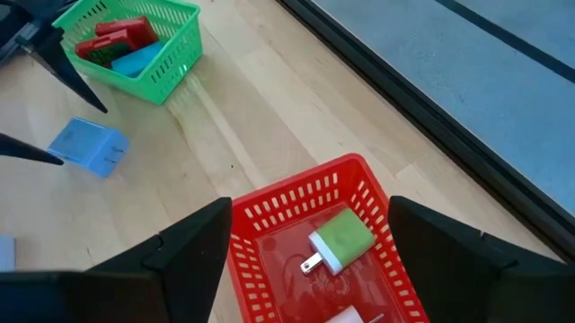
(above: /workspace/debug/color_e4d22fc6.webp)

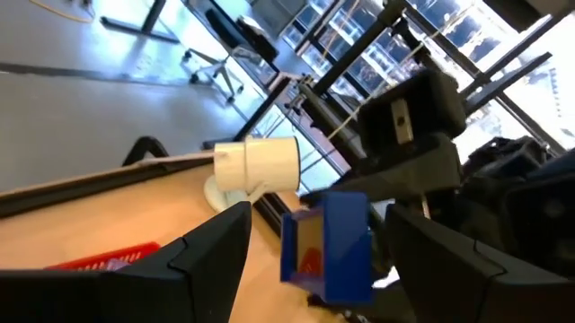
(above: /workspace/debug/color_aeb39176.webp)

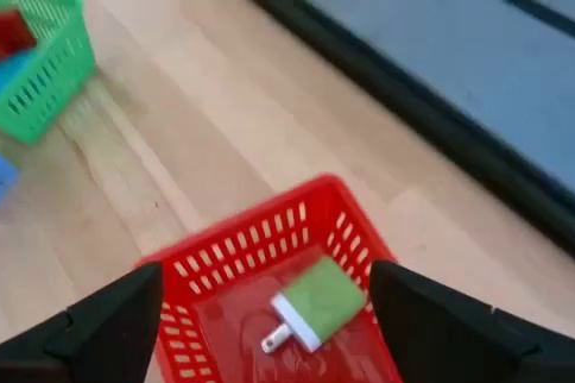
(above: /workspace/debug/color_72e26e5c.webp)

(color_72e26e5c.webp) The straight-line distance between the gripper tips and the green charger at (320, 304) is 9.2 cm.
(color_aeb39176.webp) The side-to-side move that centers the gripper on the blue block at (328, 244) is 0.2 cm to the right.
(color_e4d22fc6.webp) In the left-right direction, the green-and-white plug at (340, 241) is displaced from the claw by 2.8 cm to the right.
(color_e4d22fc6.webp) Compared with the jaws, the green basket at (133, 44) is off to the left.
